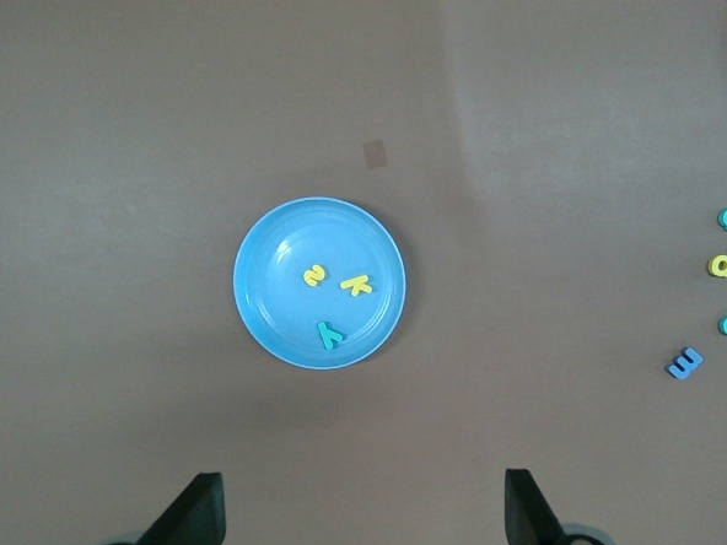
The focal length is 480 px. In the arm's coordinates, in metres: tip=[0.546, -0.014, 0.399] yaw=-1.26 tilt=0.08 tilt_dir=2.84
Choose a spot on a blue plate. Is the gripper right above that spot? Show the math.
Blue plate: at (332, 324)
Where the gripper would land: (403, 303)
Error right in the picture ≈ -0.085 m
Error up in the picture ≈ -0.027 m
Picture right, in the arm's axes = (cos(yaw), sin(yaw)) = (cos(-1.26), sin(-1.26)) = (0.306, -0.952)
Picture up, in the arm's axes = (-sin(yaw), cos(yaw)) = (0.952, 0.306)
Move = error right × picture right + error up × picture up = -0.085 × (0.306, -0.952) + (-0.027) × (0.952, 0.306) = (-0.052, 0.073) m
Target = tip + move = (0.546, -0.014) + (-0.052, 0.073) = (0.494, 0.059) m
Distance to move = √((-0.052)² + 0.073²) = 0.090 m
Lined up (within 0.02 m)? 0.090 ≥ 0.02, so no
